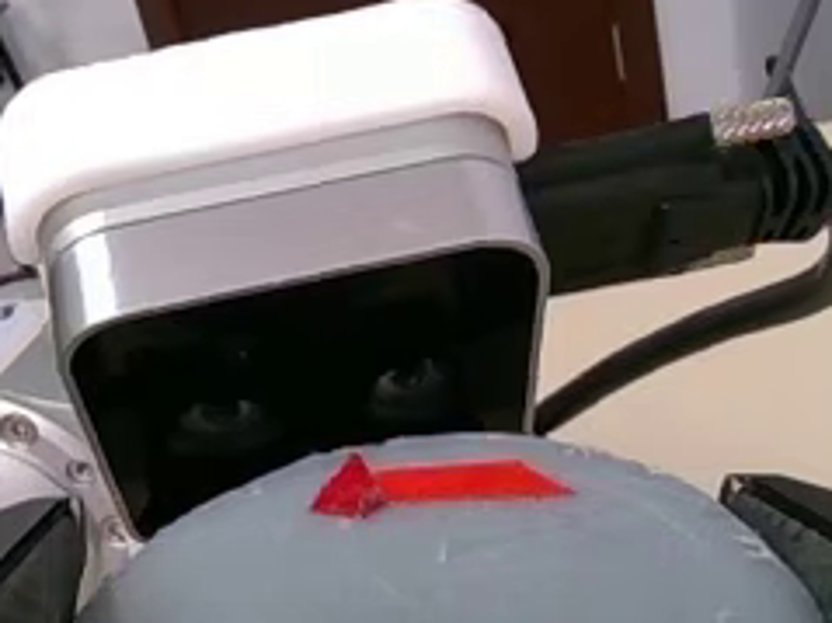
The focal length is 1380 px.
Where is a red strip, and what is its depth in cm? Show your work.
Position in the image: (356, 492)
Edges: (322, 487), (569, 487)
Size in the image = 569 - 322 = 247 px
Physical size ≈ 1.7 cm
Depth = focal length × physical size / size in the image = 1380 × 1.7 / 247 = 9.5 cm
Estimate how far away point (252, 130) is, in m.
0.118
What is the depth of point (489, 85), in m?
0.119
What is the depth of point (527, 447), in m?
0.097
